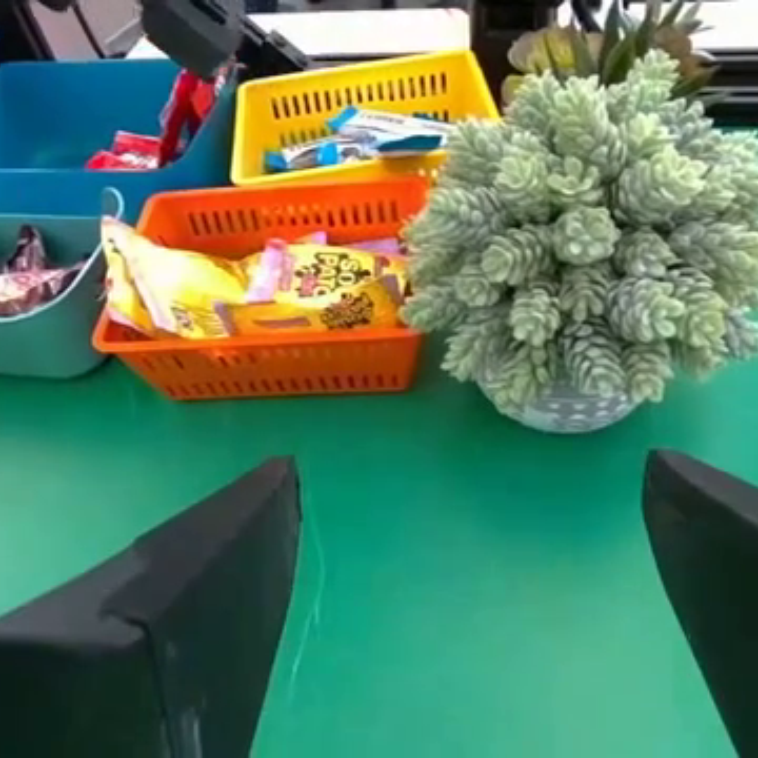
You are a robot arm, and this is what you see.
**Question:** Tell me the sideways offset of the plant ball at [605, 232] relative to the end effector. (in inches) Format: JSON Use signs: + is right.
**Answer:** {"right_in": 2.1}

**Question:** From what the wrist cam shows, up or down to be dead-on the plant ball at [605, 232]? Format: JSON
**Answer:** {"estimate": "up"}

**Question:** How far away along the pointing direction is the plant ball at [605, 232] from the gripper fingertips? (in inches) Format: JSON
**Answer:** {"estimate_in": 4.8}

